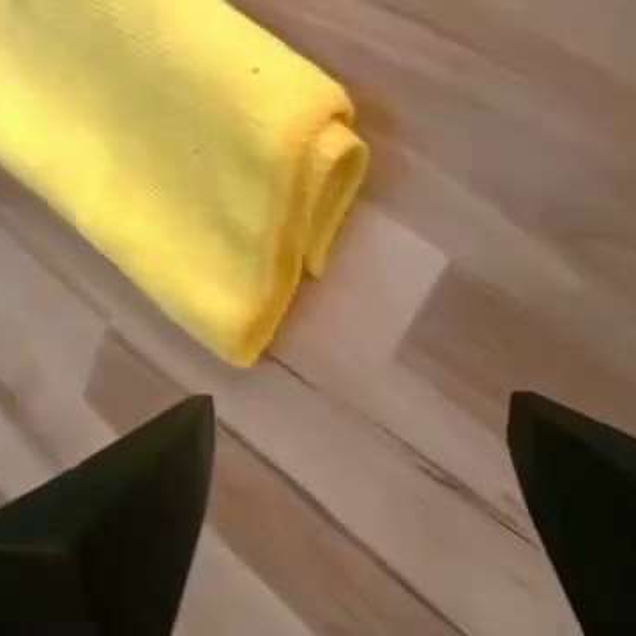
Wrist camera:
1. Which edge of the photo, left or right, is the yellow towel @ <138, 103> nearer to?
Left.
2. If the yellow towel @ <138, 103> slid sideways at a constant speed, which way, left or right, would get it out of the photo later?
Right.
